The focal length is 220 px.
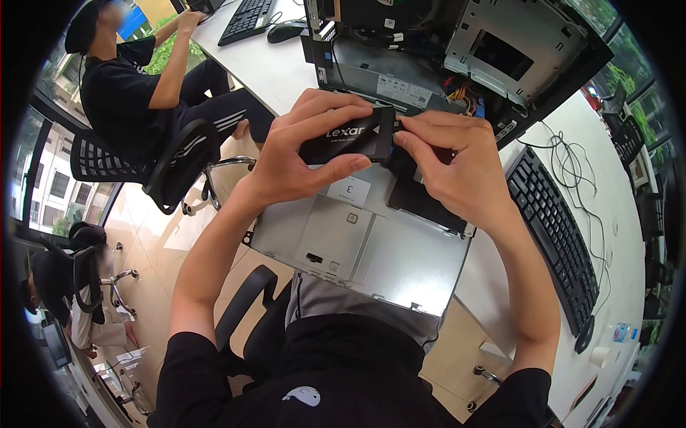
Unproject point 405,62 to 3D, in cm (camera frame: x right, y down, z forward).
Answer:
(8.5, -22.1, 25.7)

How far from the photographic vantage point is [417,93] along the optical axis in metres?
0.263

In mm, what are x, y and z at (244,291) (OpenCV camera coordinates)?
(-233, 180, 438)

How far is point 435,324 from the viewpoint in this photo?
1.523 ft

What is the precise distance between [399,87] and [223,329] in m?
0.604

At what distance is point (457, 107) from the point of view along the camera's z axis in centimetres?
25.1

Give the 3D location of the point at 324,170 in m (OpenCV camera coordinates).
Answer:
(-0.021, -0.038, 0.194)

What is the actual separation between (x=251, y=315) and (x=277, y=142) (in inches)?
24.23

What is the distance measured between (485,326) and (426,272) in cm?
14.8

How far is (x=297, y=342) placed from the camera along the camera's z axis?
0.409 m

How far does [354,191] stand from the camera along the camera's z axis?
0.290 m

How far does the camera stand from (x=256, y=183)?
202mm

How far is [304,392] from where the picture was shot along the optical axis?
200 millimetres

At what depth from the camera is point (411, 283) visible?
0.273 meters

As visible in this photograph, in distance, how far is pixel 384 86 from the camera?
273 millimetres

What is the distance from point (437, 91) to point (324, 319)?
486mm
